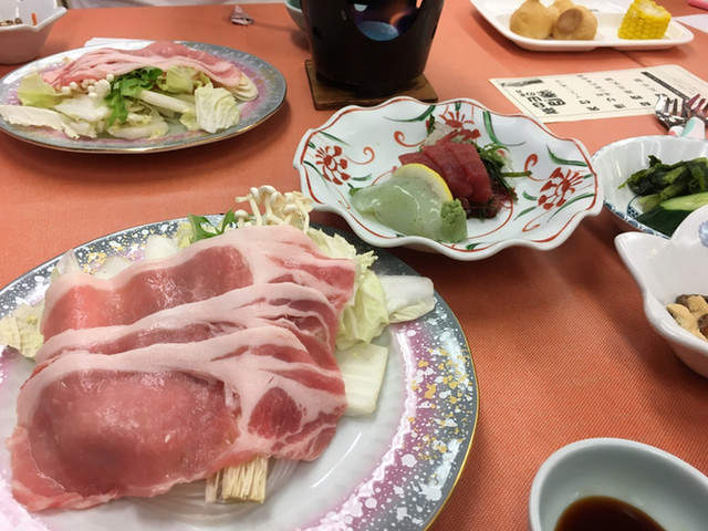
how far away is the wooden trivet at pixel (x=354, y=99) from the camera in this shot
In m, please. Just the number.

0.585

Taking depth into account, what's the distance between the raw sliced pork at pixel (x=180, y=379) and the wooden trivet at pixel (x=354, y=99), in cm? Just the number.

34.6

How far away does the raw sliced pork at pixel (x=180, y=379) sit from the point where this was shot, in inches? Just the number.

12.0

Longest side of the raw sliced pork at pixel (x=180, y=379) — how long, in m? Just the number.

0.169

